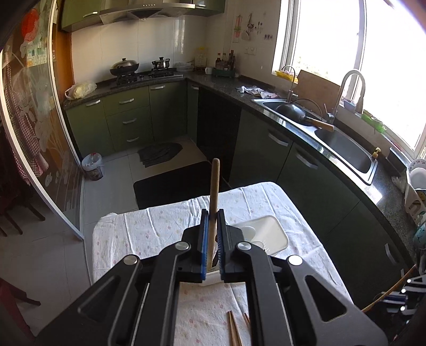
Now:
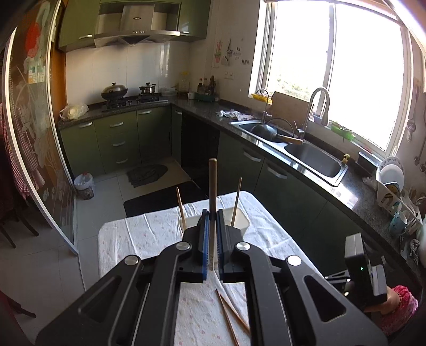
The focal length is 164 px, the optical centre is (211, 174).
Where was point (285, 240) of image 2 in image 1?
[315, 248]
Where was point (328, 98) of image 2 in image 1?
[364, 82]
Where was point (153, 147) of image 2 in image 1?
[167, 125]
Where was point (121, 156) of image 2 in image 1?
[132, 134]
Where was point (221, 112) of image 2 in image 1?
[243, 88]
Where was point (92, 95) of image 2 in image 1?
[101, 72]
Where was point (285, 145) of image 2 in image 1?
[314, 129]
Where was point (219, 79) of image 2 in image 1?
[239, 54]
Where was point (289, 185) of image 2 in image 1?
[319, 177]
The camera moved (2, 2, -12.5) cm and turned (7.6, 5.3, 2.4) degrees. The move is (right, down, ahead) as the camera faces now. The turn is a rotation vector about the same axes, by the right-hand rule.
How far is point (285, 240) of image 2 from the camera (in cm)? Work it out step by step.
In image 1: (315, 248)
Lens distortion: too large to triangulate
Depth by eye ≈ 47.2 cm
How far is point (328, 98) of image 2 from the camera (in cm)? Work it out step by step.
In image 1: (364, 82)
Lens distortion: too large to triangulate
Depth by eye ≈ 68.3 cm
